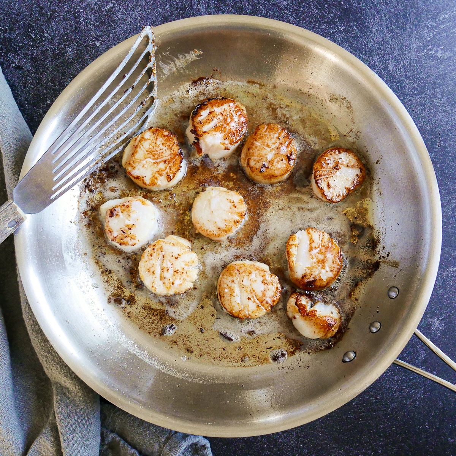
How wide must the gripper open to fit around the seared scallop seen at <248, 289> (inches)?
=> Around 1.9 inches
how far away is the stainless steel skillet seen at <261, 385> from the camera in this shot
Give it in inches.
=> Around 14.9 inches
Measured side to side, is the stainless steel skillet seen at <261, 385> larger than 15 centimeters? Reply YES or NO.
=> YES
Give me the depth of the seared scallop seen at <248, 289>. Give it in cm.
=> Around 36.4 centimeters
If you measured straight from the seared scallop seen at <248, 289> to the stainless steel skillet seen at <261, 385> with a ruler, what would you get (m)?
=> Around 0.078 meters
